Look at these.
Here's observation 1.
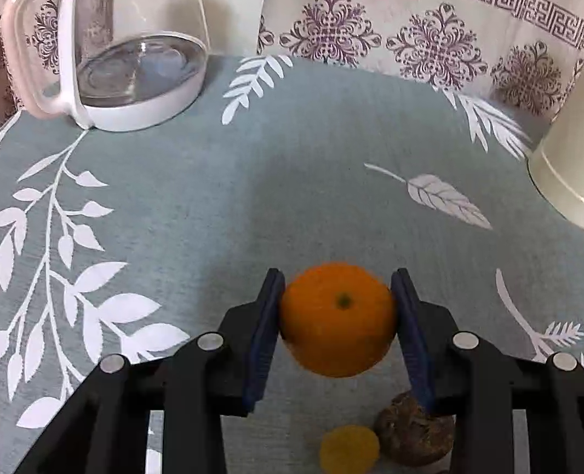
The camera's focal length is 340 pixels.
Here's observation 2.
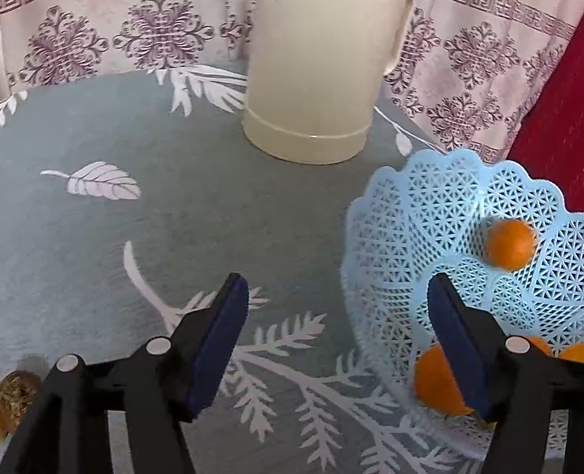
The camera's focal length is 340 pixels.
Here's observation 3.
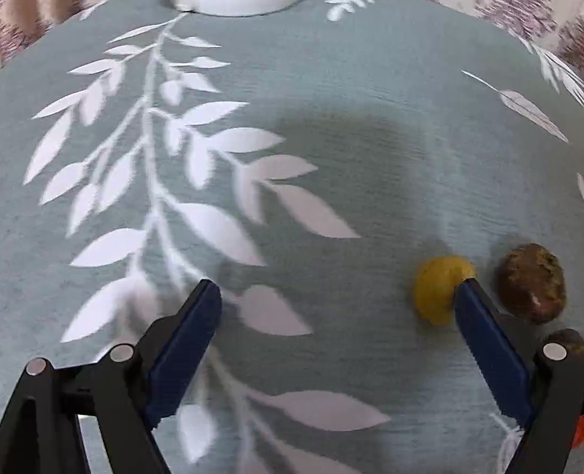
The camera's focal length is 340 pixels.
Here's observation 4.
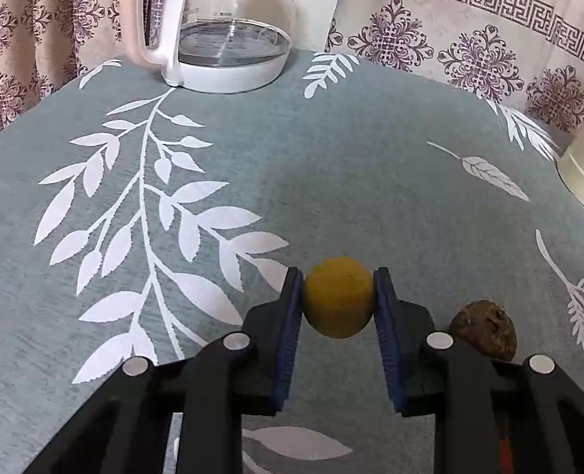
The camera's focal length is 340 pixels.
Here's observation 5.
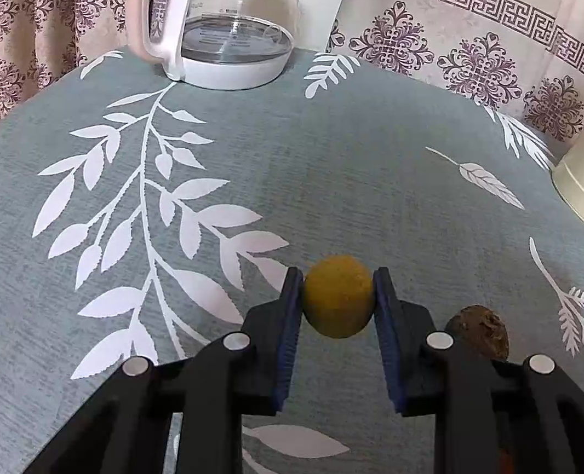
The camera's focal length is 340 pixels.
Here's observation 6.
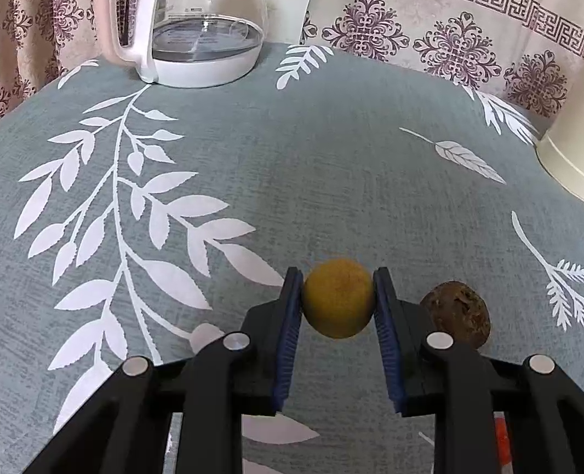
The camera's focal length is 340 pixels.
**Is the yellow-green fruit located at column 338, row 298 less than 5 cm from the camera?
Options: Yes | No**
No

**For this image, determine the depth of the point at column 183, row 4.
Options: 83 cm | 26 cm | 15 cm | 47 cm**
26 cm

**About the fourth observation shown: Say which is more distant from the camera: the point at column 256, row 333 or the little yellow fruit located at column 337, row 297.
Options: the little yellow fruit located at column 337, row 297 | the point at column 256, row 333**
the little yellow fruit located at column 337, row 297

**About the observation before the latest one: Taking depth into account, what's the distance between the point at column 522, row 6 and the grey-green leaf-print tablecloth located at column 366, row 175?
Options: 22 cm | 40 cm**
40 cm

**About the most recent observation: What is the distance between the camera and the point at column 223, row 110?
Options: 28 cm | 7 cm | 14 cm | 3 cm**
28 cm

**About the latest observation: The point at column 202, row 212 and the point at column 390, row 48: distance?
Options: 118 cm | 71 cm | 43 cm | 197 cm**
43 cm

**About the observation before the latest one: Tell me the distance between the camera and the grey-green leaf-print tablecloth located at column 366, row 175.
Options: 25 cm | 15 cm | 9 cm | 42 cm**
25 cm

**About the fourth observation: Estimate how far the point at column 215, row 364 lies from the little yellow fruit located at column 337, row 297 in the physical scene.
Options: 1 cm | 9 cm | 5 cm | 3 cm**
5 cm

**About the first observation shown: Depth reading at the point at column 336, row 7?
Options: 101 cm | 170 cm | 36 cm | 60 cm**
36 cm

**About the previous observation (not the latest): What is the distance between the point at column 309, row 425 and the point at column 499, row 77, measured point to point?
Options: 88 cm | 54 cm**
54 cm

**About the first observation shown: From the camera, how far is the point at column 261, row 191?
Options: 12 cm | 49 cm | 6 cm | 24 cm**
24 cm

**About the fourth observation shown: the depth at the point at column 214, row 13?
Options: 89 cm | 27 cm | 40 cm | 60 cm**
27 cm

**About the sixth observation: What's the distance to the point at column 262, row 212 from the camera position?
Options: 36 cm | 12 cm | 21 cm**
21 cm

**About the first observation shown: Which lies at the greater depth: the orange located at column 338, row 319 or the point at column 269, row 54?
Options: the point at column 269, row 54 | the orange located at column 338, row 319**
the point at column 269, row 54

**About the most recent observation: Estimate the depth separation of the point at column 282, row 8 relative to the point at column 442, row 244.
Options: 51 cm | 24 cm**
24 cm

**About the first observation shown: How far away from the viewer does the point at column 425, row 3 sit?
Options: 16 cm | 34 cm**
34 cm

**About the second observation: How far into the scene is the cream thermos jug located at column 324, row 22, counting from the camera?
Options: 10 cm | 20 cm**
20 cm

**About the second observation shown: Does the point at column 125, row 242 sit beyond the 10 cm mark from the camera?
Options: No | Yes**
Yes

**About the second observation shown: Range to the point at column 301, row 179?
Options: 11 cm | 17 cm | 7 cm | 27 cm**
27 cm

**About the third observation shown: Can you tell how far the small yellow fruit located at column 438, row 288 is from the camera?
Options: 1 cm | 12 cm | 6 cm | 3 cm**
12 cm

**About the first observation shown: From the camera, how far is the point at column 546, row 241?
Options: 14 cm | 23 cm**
23 cm

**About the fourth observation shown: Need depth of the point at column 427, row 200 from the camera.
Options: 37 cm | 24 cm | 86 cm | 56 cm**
24 cm

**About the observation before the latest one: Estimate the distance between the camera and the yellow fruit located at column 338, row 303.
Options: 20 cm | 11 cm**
11 cm

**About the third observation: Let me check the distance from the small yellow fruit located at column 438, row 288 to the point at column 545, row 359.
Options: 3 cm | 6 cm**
6 cm

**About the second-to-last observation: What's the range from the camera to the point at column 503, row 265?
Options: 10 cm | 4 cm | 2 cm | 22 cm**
22 cm

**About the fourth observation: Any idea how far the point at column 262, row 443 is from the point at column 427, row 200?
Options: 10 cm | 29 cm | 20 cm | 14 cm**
20 cm

